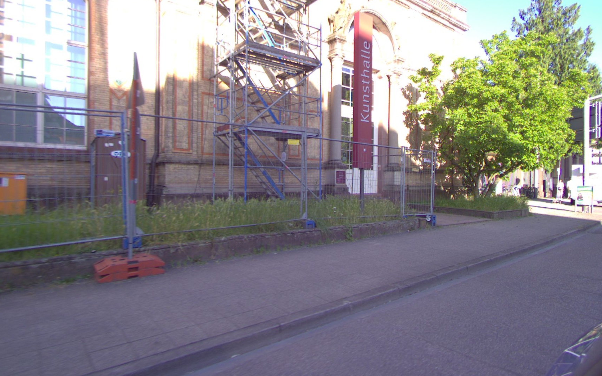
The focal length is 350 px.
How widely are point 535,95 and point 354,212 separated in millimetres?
9355

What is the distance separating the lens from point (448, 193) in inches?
720

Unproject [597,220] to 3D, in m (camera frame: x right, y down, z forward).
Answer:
(11.17, 1.18, 13.33)

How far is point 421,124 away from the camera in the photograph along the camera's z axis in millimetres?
17252

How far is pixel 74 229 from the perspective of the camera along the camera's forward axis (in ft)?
16.4

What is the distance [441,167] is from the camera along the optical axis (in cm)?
1839

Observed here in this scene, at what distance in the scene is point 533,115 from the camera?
12622mm

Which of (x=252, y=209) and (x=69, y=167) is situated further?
(x=69, y=167)

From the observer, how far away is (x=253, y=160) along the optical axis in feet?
34.1

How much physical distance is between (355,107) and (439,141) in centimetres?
773

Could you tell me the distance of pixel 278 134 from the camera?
1033 centimetres

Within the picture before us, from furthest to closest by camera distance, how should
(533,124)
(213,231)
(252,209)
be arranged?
(533,124)
(252,209)
(213,231)

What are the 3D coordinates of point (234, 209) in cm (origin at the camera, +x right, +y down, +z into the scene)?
(-131, 41, 680)

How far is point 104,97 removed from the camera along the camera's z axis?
9.61 metres

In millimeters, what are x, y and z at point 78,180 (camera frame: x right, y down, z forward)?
(-5965, -191, 9270)

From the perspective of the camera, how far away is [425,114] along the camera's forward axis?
15.4 m

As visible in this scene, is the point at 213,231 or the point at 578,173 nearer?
the point at 213,231

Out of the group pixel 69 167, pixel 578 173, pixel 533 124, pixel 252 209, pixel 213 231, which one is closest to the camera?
pixel 213 231

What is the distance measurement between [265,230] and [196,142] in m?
4.76

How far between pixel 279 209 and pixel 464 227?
19.2 feet

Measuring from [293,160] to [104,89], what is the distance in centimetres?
614

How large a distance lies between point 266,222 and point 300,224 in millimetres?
975

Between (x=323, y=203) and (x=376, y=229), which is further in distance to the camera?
(x=323, y=203)
